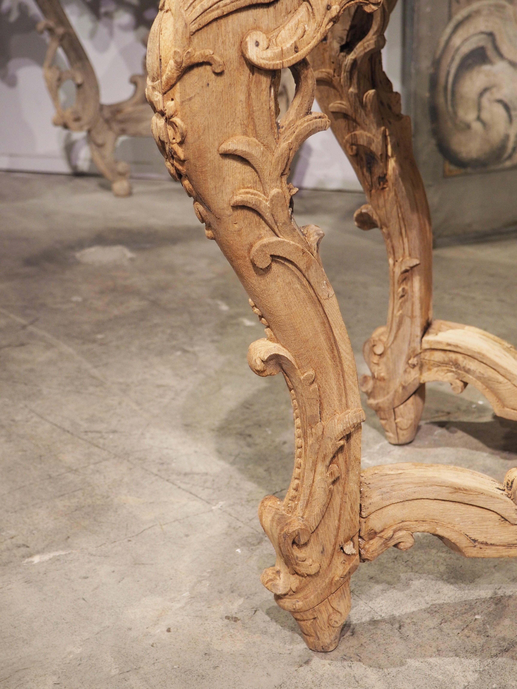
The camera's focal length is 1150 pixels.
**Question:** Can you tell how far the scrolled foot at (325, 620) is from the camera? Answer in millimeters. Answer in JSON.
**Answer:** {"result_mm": 1258}

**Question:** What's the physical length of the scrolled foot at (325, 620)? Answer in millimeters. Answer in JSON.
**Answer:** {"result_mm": 85}

